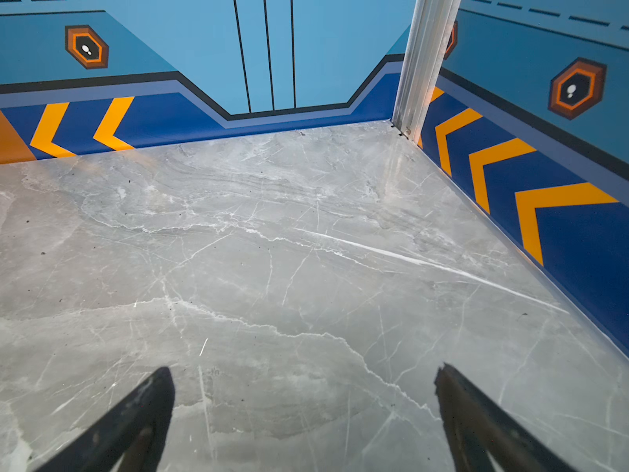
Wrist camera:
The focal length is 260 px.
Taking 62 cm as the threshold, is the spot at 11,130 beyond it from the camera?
No.
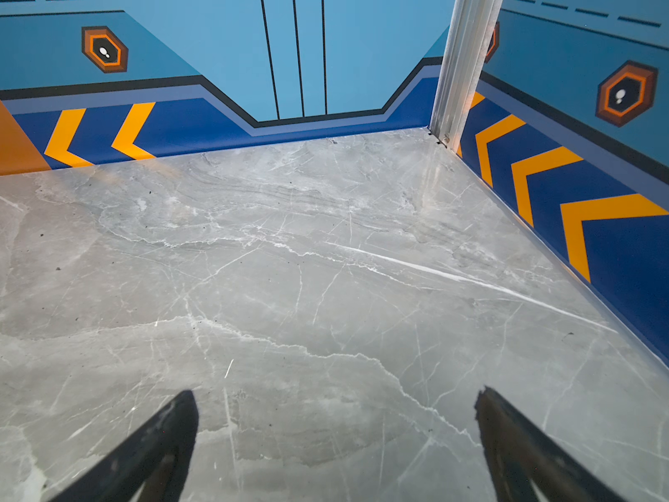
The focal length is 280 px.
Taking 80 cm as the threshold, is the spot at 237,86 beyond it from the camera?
No.
